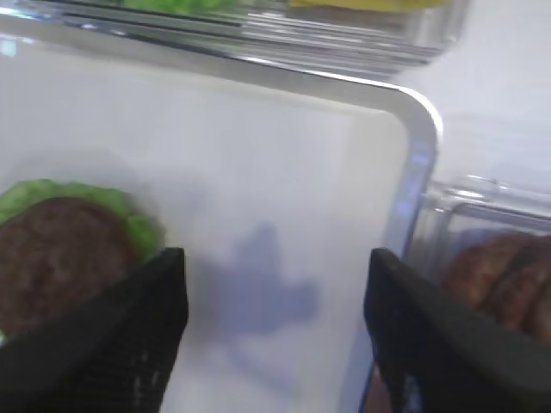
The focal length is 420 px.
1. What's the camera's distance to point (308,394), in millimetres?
It's about 257 millimetres away.
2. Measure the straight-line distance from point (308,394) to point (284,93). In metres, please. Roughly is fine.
approx 0.18 metres
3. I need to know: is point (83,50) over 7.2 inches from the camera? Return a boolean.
True
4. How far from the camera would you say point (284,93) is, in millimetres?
Roughly 238 millimetres from the viewpoint.
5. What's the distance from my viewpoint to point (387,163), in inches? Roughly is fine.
Close to 9 inches.
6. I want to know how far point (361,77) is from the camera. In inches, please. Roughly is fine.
The depth is 8 inches.
